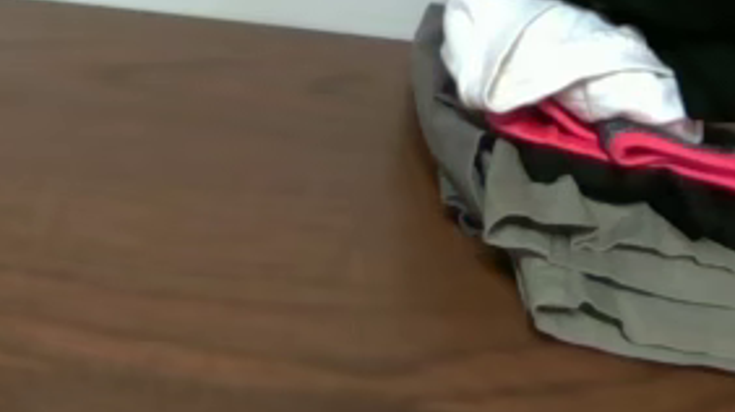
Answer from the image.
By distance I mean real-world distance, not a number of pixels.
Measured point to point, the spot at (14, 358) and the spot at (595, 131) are 255 mm apart.
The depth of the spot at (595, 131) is 370 mm.
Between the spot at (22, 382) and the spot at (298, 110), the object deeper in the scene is the spot at (298, 110).
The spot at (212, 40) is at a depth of 576 mm.
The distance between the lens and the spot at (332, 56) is 579 mm.
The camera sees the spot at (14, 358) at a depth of 322 mm.
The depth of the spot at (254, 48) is 576 mm.
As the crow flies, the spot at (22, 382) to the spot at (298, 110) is 246 mm.
